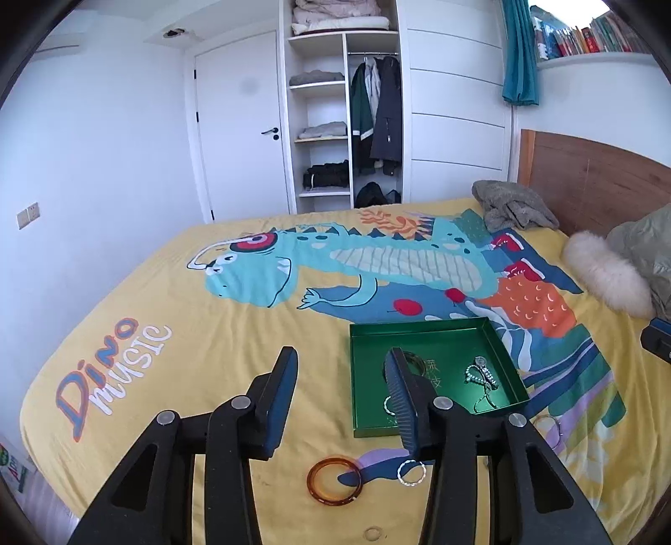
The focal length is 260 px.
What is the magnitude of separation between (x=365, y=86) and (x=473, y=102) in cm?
67.8

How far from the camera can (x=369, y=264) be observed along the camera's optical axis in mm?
741

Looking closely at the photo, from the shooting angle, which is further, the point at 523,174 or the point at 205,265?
the point at 523,174

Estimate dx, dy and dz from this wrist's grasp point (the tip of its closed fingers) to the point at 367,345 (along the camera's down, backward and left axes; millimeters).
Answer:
(80, -357, -50)

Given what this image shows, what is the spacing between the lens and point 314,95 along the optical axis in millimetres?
1541

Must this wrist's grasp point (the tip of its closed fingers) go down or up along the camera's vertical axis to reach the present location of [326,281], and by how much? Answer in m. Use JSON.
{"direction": "up", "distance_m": 0.045}

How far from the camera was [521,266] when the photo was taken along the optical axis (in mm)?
627

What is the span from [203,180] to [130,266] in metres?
1.133

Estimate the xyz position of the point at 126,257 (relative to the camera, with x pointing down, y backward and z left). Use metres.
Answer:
(-0.204, -1.361, 1.540)

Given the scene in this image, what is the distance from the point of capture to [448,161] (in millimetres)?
1365

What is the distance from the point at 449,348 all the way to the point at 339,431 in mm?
267

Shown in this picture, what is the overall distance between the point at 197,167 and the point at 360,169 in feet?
5.269

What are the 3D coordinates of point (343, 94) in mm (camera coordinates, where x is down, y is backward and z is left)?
(-1433, -1546, -13)

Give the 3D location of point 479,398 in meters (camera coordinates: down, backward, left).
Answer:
(0.192, -0.363, -0.235)

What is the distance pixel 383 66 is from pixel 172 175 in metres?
1.893

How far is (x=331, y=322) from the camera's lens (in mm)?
544

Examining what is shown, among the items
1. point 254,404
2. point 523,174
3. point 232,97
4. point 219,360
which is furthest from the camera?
point 232,97

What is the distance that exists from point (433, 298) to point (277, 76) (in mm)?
2128

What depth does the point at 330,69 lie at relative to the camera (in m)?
1.466

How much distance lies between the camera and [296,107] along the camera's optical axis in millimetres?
1432

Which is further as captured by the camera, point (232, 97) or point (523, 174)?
point (232, 97)

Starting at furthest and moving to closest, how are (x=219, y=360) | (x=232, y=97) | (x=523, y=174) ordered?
(x=232, y=97), (x=523, y=174), (x=219, y=360)

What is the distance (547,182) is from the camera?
0.901m

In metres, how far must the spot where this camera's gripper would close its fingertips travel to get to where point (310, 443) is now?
0.286

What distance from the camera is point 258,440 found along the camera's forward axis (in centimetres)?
6.1

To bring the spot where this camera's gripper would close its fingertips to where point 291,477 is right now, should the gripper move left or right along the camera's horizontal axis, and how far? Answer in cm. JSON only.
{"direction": "left", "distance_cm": 7.0}

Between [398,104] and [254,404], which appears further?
[398,104]
